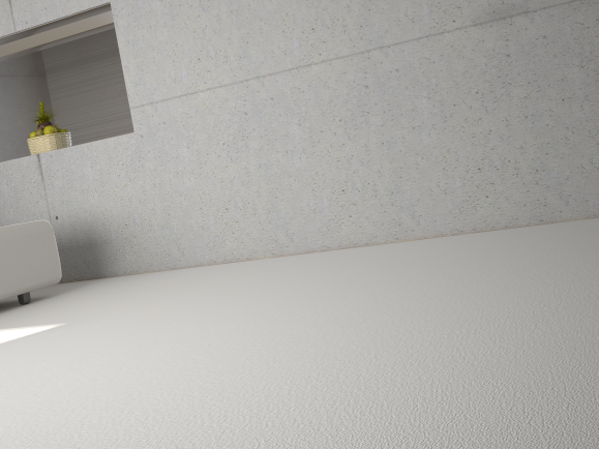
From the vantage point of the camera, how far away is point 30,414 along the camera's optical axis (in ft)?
9.26

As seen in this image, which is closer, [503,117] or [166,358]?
[166,358]

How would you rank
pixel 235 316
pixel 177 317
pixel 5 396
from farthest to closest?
pixel 177 317
pixel 235 316
pixel 5 396

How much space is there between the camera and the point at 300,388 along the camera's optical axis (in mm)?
2574

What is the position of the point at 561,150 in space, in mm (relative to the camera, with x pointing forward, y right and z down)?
(5172, 1449, -415)

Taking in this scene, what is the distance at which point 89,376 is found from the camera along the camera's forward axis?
325cm

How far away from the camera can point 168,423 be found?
2447 millimetres

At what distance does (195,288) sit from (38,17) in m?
2.79

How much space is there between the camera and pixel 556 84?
16.8 ft

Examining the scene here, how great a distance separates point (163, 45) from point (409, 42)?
5.84 ft

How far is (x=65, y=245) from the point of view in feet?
22.6

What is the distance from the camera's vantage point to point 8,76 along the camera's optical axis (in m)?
11.4

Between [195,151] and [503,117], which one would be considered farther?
[195,151]

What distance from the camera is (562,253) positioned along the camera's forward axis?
13.5 feet

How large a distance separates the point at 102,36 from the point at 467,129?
7.26 meters

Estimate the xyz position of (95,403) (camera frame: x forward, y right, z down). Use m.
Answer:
(2.81, -0.63, 0.55)

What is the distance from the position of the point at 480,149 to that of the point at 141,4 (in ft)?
8.47

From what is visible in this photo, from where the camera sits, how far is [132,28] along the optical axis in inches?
249

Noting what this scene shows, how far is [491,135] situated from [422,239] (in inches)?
29.6

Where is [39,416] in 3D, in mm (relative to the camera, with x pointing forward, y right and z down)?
(2775, -788, 581)

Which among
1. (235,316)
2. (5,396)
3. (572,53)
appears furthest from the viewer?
(572,53)

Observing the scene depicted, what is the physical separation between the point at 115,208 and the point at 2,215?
114cm

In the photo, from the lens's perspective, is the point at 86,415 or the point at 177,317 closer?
the point at 86,415
